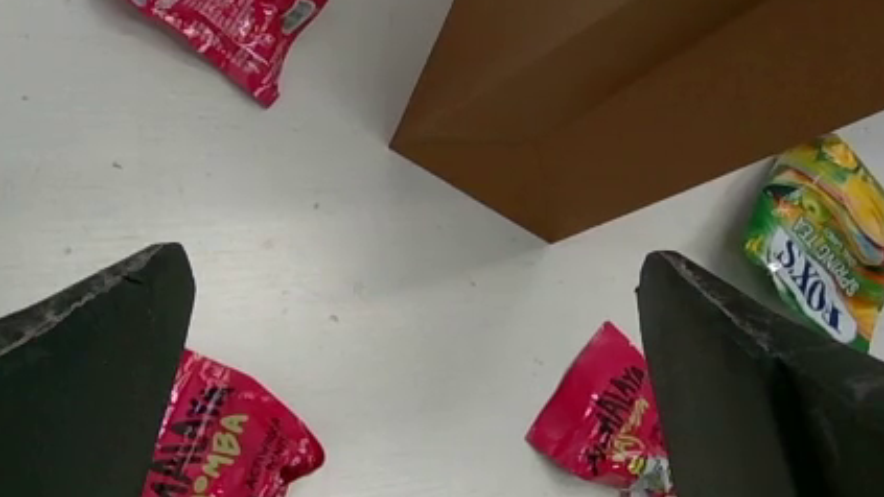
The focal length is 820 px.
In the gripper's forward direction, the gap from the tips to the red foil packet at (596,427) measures 89 mm.
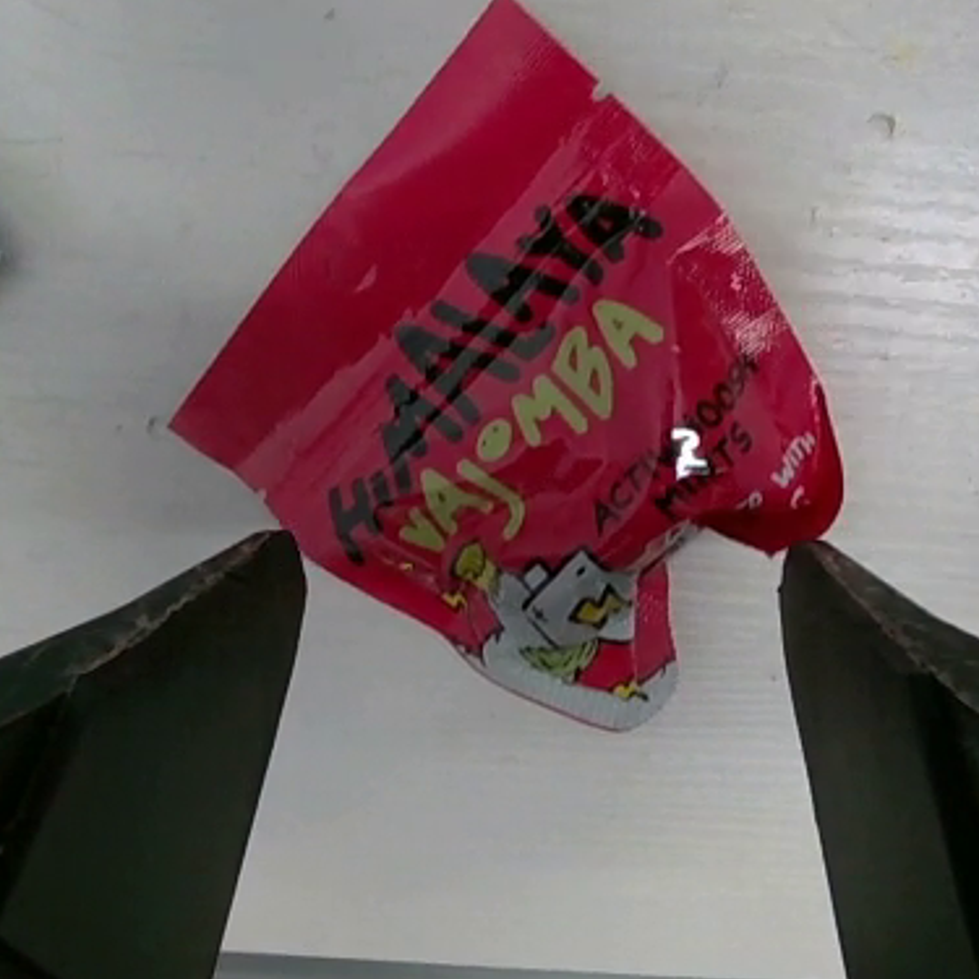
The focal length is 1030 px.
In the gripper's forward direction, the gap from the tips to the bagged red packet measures 18 mm.
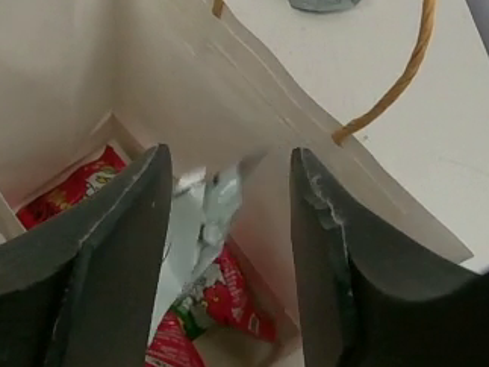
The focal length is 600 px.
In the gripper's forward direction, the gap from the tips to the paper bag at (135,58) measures 153 mm.
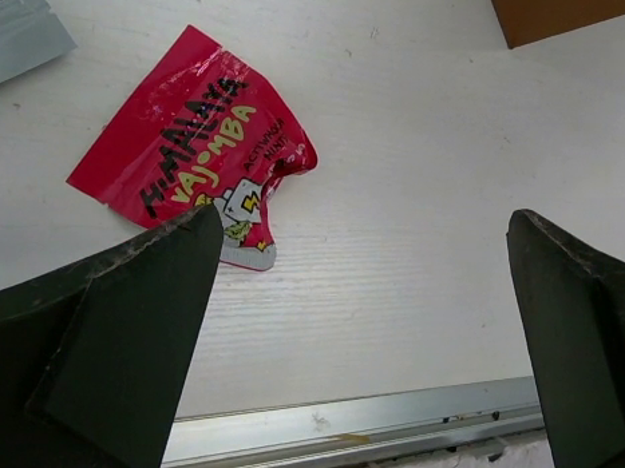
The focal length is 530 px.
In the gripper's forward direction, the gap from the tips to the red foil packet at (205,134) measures 79 mm.
